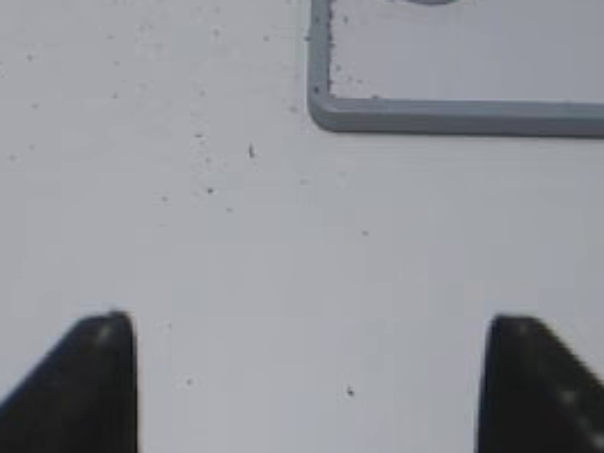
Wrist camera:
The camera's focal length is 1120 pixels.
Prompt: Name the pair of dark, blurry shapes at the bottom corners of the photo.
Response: gripper fingers

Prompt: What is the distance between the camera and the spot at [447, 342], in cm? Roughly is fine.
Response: 36 cm

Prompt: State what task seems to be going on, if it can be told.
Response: unclear; possibly cleaning up specks

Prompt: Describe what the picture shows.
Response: A pale surface scattered with small dark specks is seen between two dark gripper fingers, with part of a flat, light object with a raised grey rim at the top right.

